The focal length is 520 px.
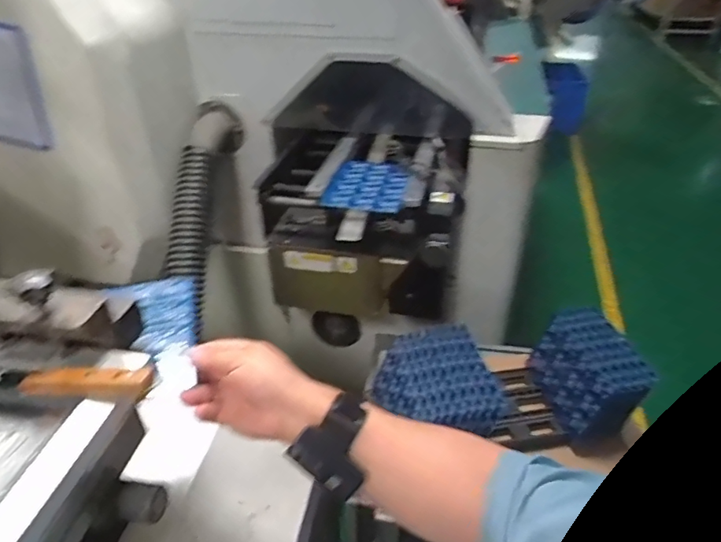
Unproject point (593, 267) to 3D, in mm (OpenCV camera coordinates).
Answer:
(970, -15, 2147)

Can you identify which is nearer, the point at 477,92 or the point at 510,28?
the point at 477,92

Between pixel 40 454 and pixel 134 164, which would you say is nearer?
pixel 40 454

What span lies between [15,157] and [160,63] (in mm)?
332

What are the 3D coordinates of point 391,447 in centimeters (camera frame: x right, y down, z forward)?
(2.9, 16.7, 48.9)

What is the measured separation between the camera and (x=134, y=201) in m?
1.048

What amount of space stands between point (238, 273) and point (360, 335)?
0.363m

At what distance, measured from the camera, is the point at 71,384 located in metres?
0.438

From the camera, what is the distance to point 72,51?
87.4 centimetres

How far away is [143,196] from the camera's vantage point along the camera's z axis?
1044 millimetres

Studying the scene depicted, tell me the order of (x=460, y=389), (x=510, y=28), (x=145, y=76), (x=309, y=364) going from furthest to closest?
(x=510, y=28), (x=309, y=364), (x=145, y=76), (x=460, y=389)

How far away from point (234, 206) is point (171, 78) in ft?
1.100

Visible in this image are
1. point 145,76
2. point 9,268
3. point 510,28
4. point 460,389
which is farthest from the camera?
point 510,28

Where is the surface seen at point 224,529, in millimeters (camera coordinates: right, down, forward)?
(-165, 313, 628)

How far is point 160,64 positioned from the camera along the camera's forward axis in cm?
100.3

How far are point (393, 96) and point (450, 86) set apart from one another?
0.780 feet

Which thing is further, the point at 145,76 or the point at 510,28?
the point at 510,28

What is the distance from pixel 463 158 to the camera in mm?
1052

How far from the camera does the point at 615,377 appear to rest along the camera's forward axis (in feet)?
2.649

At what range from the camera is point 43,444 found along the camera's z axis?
1.368ft

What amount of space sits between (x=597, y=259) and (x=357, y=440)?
6.393 ft

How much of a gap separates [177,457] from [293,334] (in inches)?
25.25

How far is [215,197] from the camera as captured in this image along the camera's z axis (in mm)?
1260
